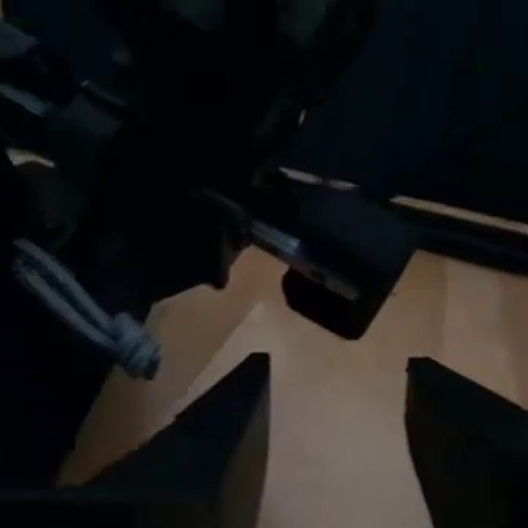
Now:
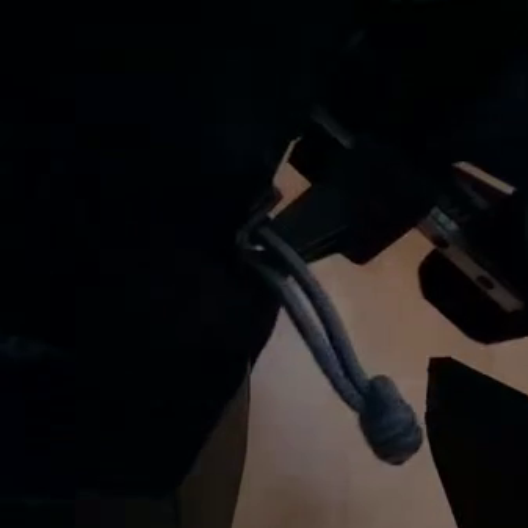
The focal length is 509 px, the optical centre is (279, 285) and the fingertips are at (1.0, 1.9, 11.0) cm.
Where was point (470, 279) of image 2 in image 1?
[310, 279]
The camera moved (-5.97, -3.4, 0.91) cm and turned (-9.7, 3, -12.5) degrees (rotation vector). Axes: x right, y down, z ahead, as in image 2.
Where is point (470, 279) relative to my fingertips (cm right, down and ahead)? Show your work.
In image 1: (310, 279)
Lens distortion: small
Corrected for the turn = (310, 279) rotated by (9.7, -3, 12.5) degrees = (294, 197)
Parallax in x = 294 - 470 = -176 px
Pixels from centre = 294 - 279 = 15 px
Depth = (focal length · move right - pixels from centre · move ahead) / parallax = (509 · (-5.97) - 15 · 0.91) / (-176) = (-3038.73 - 13.65) / (-176) = -3052.38 / (-176) = 17.3 cm
Right of the camera = (x - centre x) · depth / focal length = (470 - 279) · 17.3 / 509 = 6.5 cm
Down from the camera = (y - centre y) · depth / focal length = (279 - 285) · 17.3 / 509 = -0.2 cm
From the fingertips = (right, down, depth) - fingertips = (6.5, -0.2, 17.3) - (1.0, 1.9, 11.0) = (5.5, -2.1, 6.3) cm
Between the fingers? no
